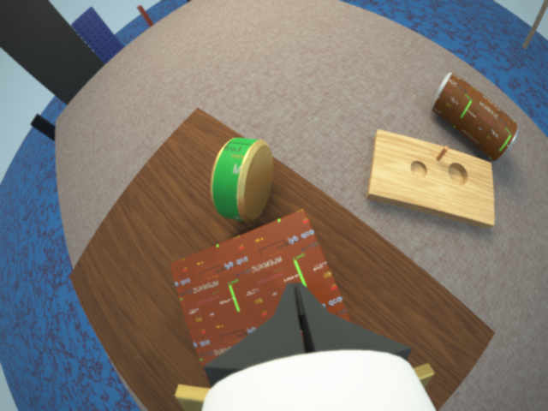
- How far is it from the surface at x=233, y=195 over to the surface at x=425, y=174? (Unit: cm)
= 21.4
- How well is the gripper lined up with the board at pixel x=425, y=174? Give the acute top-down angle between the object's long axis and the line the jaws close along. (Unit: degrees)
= 19
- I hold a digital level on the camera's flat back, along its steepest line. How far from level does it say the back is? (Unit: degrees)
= 21
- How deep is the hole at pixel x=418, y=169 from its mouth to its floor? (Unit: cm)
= 0.7
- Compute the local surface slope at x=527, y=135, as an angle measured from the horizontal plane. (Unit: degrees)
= 0
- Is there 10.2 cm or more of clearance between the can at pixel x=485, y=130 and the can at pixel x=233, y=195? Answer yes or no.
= Yes.
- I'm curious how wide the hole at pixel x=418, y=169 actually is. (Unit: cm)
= 2.2
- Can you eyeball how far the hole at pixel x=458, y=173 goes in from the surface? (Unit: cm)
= 1.3
